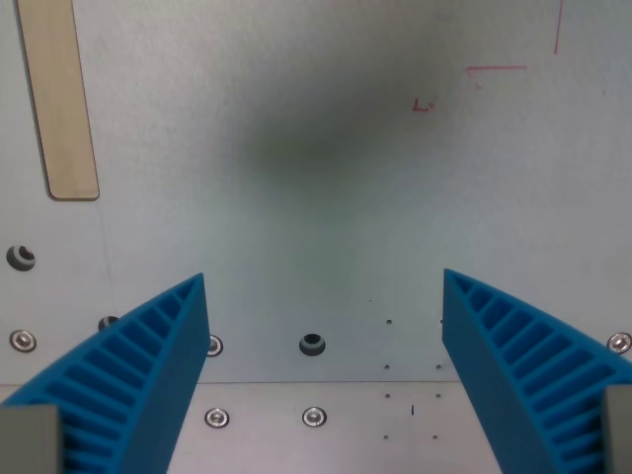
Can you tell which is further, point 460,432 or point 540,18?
point 460,432

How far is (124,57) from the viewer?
0.259m

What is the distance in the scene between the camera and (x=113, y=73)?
26.1 cm

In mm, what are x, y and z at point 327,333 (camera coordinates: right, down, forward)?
(4, 49, 321)

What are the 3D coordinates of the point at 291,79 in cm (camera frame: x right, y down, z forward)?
(-1.2, -7.2, 26.4)

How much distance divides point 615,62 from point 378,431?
0.743ft

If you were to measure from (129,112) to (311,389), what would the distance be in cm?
17.5

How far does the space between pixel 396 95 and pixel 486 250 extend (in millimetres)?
92

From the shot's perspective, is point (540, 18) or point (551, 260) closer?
point (540, 18)

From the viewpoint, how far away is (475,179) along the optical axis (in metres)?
0.286

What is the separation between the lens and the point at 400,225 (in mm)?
295

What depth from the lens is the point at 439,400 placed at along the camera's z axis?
1.114ft

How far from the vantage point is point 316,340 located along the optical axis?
32.4 cm

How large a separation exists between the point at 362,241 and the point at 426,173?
46mm

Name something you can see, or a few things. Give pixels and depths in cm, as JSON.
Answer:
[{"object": "wooden strip", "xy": [61, 99], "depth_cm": 26.5}]

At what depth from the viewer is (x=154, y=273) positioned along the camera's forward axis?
30.2 cm

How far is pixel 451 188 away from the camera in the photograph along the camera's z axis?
288 millimetres
